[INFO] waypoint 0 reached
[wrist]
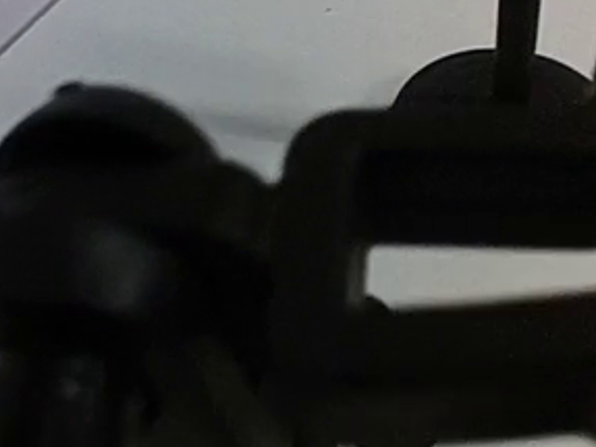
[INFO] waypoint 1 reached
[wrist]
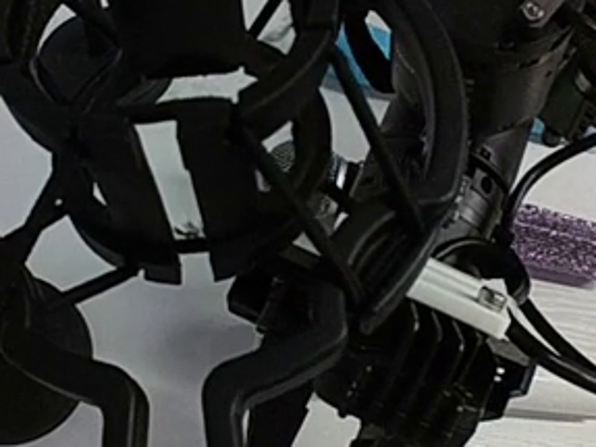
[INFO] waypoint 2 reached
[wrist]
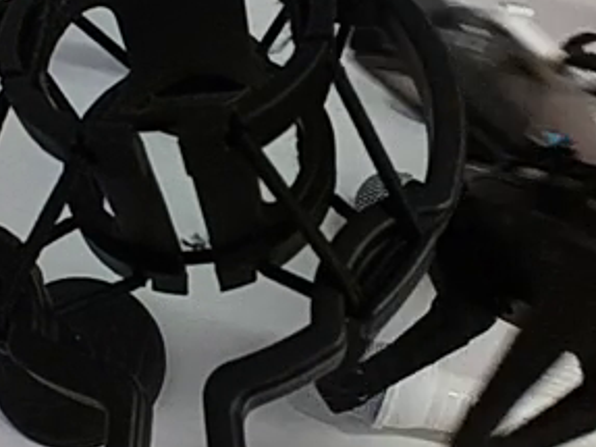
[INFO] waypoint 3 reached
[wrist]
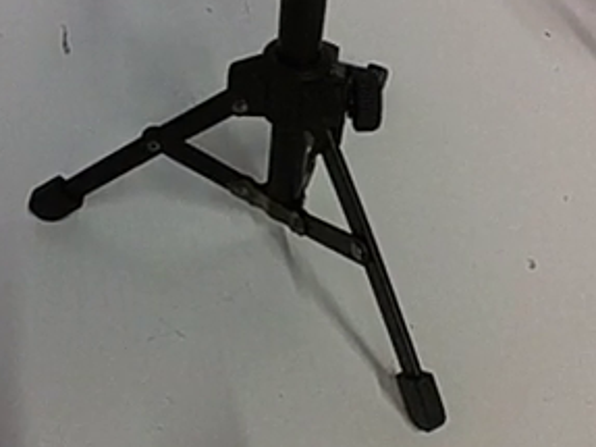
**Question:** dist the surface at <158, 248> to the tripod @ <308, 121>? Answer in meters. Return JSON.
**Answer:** {"estimate_m": 0.088}

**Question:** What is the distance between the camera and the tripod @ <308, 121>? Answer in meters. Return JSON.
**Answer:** {"estimate_m": 0.239}

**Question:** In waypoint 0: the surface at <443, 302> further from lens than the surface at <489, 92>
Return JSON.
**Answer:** {"estimate": false}

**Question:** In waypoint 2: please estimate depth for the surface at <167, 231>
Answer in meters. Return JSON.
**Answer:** {"estimate_m": 0.102}

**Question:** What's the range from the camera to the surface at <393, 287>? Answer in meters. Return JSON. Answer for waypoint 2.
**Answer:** {"estimate_m": 0.102}

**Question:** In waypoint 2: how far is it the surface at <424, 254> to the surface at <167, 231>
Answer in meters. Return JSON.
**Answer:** {"estimate_m": 0.038}

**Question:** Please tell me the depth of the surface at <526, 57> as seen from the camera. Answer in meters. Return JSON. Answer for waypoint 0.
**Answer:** {"estimate_m": 0.273}

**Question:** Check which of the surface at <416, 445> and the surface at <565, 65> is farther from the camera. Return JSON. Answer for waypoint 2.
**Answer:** {"estimate": "surface at <416, 445>"}

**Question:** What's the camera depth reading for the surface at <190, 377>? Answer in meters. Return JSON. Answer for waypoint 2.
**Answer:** {"estimate_m": 0.416}

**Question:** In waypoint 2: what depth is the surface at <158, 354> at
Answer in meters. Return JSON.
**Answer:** {"estimate_m": 0.416}

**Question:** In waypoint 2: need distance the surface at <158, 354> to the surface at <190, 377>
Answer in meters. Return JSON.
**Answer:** {"estimate_m": 0.023}

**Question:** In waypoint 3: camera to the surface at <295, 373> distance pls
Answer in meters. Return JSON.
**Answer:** {"estimate_m": 0.254}

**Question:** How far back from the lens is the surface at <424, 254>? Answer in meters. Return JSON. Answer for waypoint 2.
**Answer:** {"estimate_m": 0.104}

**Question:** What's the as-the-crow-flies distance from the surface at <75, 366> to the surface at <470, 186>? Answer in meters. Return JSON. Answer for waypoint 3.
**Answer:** {"estimate_m": 0.188}

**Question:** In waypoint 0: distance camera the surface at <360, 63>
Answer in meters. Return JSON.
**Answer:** {"estimate_m": 0.364}

